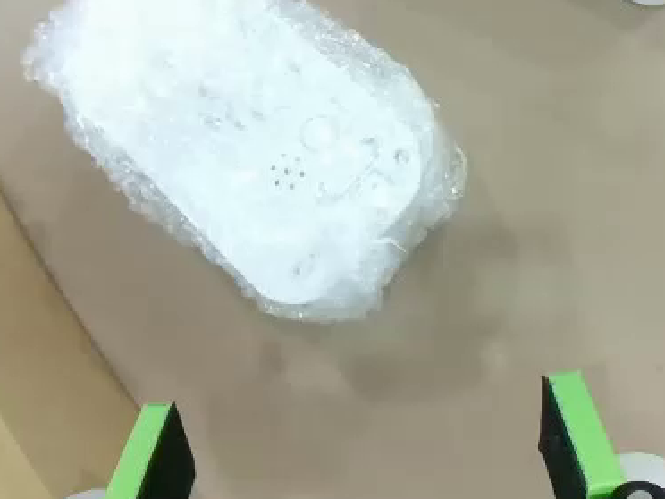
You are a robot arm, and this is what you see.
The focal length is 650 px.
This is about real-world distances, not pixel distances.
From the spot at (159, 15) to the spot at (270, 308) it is 10 cm.
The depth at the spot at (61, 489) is 19 cm.
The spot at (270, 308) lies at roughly 21 cm from the camera.
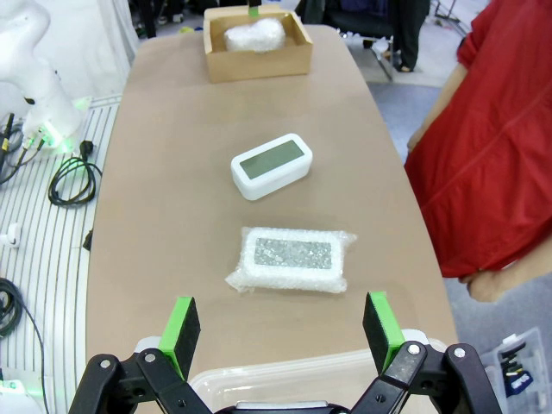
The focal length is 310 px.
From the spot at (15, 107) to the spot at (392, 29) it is 244 cm.
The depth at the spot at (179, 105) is 65 cm.
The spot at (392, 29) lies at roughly 184 cm from the camera.
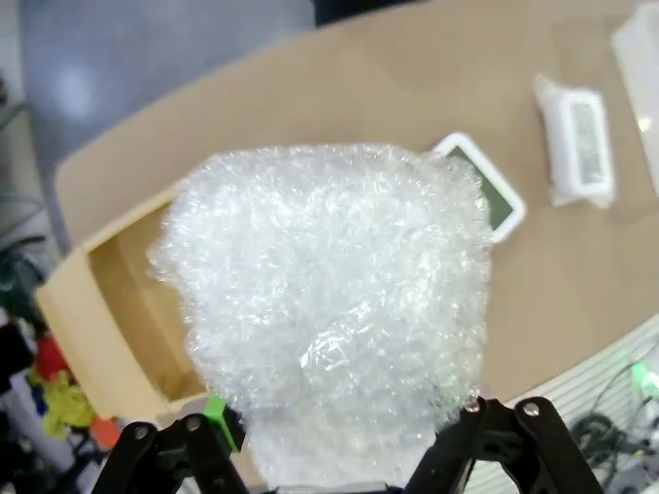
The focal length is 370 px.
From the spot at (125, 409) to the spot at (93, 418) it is 127 cm.
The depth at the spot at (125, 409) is 44 cm.
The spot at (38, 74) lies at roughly 128 cm from the camera.
